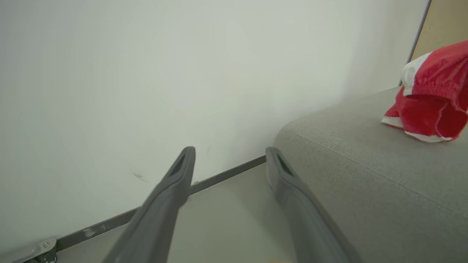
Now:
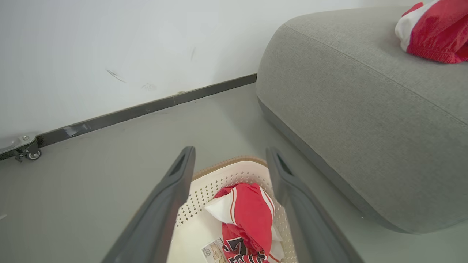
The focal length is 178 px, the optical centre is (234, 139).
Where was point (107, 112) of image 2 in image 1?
[127, 209]
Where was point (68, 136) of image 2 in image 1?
[86, 237]
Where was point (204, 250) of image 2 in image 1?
out of view
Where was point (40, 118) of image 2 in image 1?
[63, 222]
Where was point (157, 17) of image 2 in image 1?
[180, 127]
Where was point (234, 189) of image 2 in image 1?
out of view
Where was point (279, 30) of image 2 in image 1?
[283, 132]
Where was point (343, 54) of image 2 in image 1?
[344, 157]
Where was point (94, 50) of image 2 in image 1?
[124, 158]
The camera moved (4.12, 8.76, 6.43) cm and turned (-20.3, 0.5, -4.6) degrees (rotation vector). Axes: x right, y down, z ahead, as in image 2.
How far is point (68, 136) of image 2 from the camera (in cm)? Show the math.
Same point in image 1: (86, 237)
Lens distortion: too large to triangulate
Estimated depth ≈ 59.4 cm
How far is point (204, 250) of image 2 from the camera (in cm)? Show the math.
Same point in image 1: out of view, so can't triangulate
Estimated depth ≈ 40.3 cm
